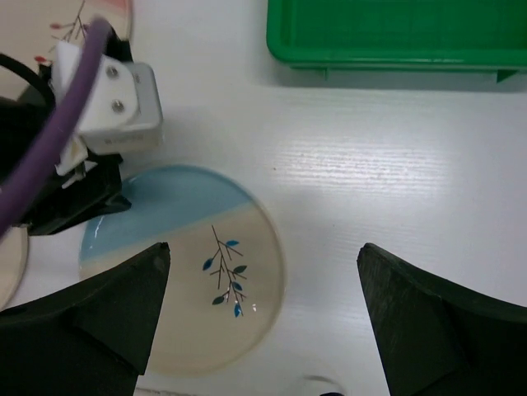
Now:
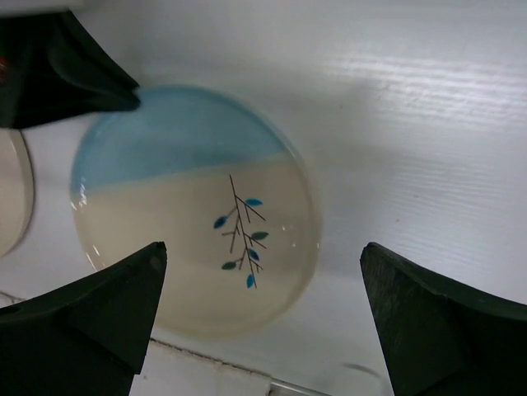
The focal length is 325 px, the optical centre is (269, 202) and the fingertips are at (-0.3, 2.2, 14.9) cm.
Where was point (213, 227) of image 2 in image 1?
[202, 270]
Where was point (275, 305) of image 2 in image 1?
[258, 330]
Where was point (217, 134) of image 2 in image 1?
[201, 196]
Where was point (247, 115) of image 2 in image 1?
[222, 180]
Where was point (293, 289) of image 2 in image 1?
[271, 312]
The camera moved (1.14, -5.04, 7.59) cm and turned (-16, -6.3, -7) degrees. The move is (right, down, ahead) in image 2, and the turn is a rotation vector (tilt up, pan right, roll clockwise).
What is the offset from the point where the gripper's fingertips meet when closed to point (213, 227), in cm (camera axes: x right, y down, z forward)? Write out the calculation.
Match in image 1: (202, 270)
Lens distortion: small
Without the rotation = (202, 270) rotated by (16, 6.3, 7) degrees = (237, 172)
Parallax in y = 172 - 227 = -55 px
Pixels from centre = 172 - 202 = -30 px
Depth = (focal length · move down - pixels from centre · move ahead) / parallax = (325 · (-5.04) - (-30) · 7.59) / (-55) = (-1638 - (-227.7)) / (-55) = -1410.3 / (-55) = 25.6 cm
Right of the camera = (x - centre x) · depth / focal length = (213 - 269) · 25.6 / 325 = -4.4 cm
Down from the camera = (y - centre y) · depth / focal length = (227 - 202) · 25.6 / 325 = 2.0 cm
From the fingertips = (right, down, depth) - fingertips = (-4.4, 2.0, 25.6) - (-0.3, 2.2, 14.9) = (-4.1, -0.2, 10.7) cm
Would closing now pinch that exact spot? no
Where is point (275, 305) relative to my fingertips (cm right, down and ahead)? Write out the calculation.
Match in image 1: (258, 330)
Lens distortion: small
Without the rotation = (258, 330) rotated by (16, 6.3, 7) degrees = (284, 233)
Parallax in y = 233 - 305 = -72 px
Pixels from centre = 233 - 202 = 31 px
Depth = (focal length · move down - pixels from centre · move ahead) / parallax = (325 · (-5.04) - 31 · 7.59) / (-72) = (-1638 - 235.29) / (-72) = -1873.29 / (-72) = 26.0 cm
Right of the camera = (x - centre x) · depth / focal length = (275 - 269) · 26.0 / 325 = 0.5 cm
Down from the camera = (y - centre y) · depth / focal length = (305 - 202) · 26.0 / 325 = 8.2 cm
From the fingertips = (right, down, depth) - fingertips = (0.5, 8.2, 26.0) - (-0.3, 2.2, 14.9) = (0.8, 6.0, 11.1) cm
Would closing now pinch that exact spot? no
